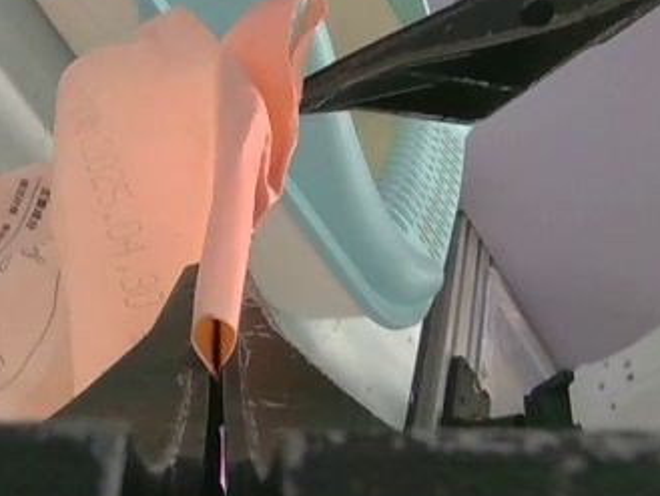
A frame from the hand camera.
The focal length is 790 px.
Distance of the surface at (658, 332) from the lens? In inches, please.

23.5 in from the camera.

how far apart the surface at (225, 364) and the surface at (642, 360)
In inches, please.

About 22.2 in, straight-line.

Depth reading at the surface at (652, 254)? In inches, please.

The depth is 37.6 in.

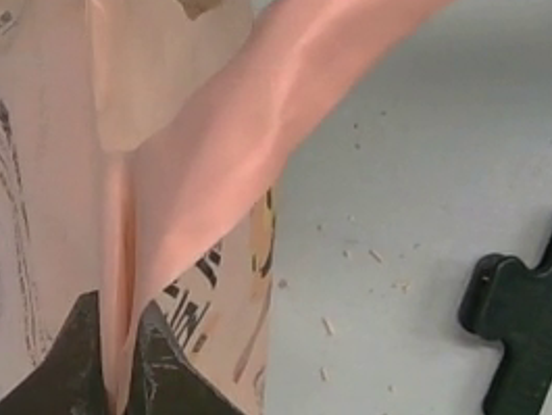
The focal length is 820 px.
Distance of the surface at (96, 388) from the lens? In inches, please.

3.9 in from the camera.

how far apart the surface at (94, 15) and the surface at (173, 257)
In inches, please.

About 2.3 in, straight-line.

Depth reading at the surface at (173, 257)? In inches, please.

The depth is 4.0 in.

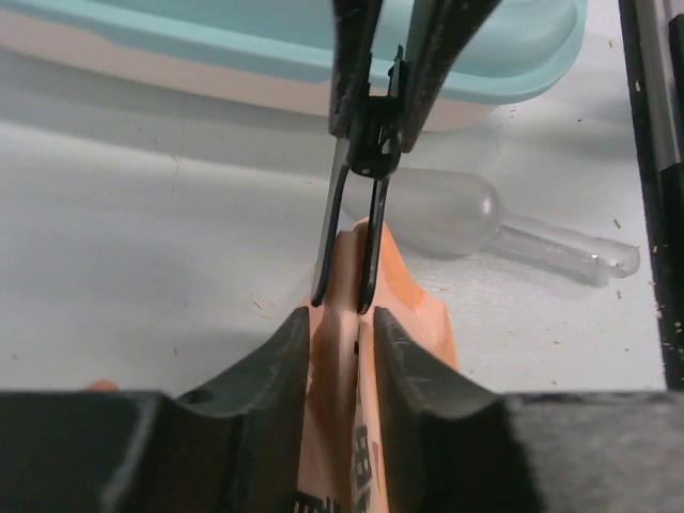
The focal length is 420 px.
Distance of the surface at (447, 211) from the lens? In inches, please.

12.0 in from the camera.

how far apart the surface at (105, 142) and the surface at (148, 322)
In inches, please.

About 5.4 in, straight-line.

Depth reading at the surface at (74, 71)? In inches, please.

The depth is 12.2 in.

